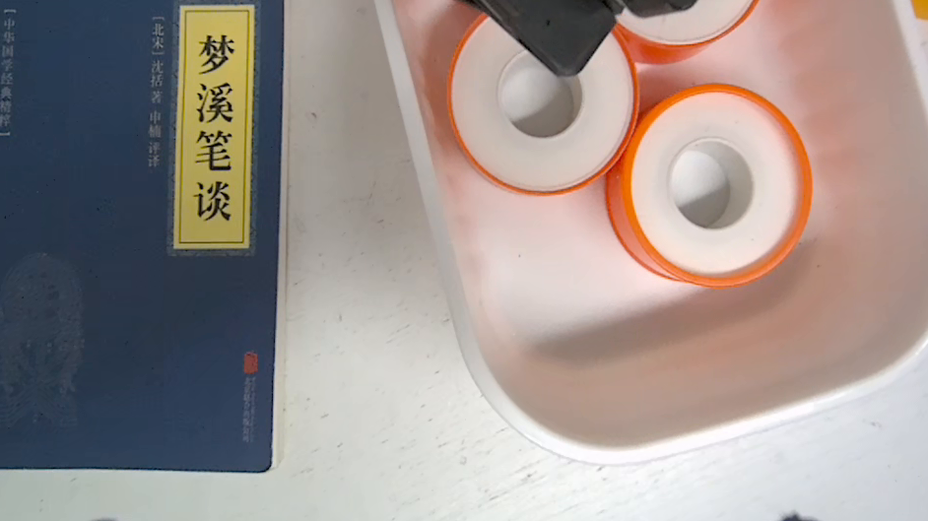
Measured in real life, the narrower of the navy booklet and the orange-rimmed roll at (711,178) is the orange-rimmed roll.
To reach the orange-rimmed roll, the navy booklet would have to move horizontally in the image, toward the right.
